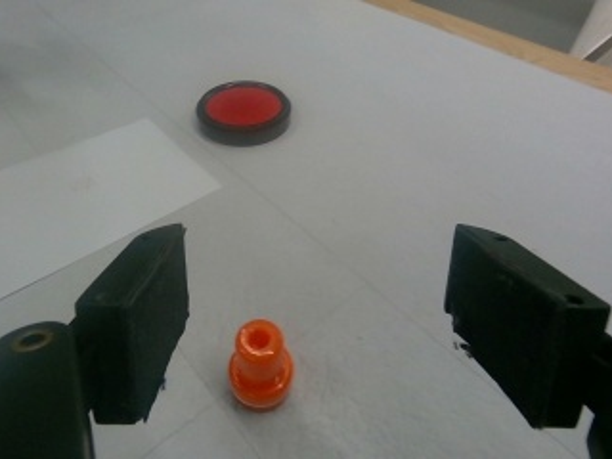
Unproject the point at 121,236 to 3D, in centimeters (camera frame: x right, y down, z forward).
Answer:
(-10.3, 0.4, 22.5)

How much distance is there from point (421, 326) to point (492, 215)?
0.093 meters

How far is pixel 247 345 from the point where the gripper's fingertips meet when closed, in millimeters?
53

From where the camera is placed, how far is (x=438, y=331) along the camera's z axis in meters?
0.196

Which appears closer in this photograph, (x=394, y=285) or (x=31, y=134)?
(x=394, y=285)

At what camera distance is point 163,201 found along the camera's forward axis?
0.806 feet

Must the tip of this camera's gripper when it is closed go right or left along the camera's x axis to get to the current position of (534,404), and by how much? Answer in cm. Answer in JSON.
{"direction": "right", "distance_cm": 3.9}

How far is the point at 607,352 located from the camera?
7.2 cm

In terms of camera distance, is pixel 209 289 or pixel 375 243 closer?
pixel 209 289

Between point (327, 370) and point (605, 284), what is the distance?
0.499 ft

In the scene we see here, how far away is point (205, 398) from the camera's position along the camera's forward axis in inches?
6.63

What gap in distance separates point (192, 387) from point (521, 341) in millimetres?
135

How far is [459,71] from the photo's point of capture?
0.373 meters

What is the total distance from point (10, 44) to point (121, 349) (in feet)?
1.466

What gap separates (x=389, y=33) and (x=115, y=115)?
28.3cm

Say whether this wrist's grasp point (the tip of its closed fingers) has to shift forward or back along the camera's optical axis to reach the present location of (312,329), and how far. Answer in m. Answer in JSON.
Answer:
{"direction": "forward", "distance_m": 0.080}

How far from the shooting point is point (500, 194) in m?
0.263

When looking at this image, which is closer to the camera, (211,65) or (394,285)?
(394,285)

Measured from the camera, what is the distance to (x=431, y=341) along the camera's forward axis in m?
0.192

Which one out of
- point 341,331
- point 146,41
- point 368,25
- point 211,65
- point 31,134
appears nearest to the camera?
point 341,331

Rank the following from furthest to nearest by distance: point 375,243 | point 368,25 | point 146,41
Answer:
1. point 368,25
2. point 146,41
3. point 375,243

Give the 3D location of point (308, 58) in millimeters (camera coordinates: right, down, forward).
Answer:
(2, -158, 383)

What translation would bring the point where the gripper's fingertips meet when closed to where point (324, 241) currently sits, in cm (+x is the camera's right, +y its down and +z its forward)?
(0.8, -0.2, 11.7)

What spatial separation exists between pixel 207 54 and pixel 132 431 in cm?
33.0

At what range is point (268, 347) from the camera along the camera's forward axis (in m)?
0.146

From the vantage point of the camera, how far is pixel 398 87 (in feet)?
1.150

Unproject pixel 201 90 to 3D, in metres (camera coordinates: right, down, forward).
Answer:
(-0.086, -0.114, 0.336)
